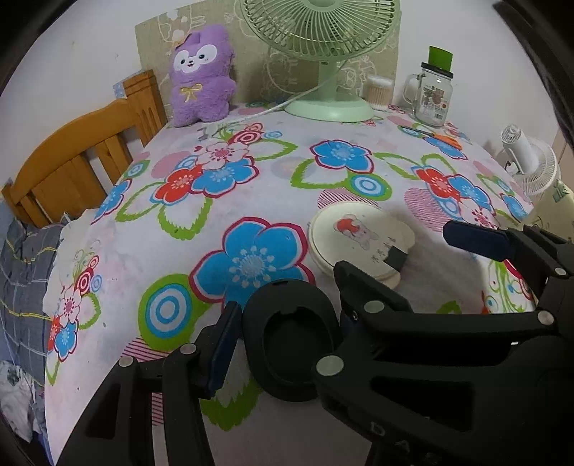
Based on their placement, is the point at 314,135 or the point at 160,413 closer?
the point at 160,413

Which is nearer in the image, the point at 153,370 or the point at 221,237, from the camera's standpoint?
the point at 153,370

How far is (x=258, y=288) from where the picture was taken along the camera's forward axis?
0.14m

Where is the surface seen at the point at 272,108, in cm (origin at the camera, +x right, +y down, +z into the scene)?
(-3.2, -26.0, 34.2)

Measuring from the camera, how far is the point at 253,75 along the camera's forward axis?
0.36 metres

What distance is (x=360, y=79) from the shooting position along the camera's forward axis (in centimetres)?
38.0

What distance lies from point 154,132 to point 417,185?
1.714ft

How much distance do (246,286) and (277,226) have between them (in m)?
0.05

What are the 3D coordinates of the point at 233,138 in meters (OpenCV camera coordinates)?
(-0.081, -0.162, 0.281)

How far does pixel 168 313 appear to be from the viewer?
12.7 cm

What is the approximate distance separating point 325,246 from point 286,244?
0.097 feet

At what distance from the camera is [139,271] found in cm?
14.7

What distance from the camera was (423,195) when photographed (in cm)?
19.3

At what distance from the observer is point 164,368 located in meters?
0.06

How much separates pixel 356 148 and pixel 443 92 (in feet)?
0.98

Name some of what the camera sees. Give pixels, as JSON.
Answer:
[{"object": "black oval ring", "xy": [290, 337]}]

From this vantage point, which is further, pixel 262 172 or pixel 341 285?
pixel 262 172

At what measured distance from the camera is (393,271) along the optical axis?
5.20 inches
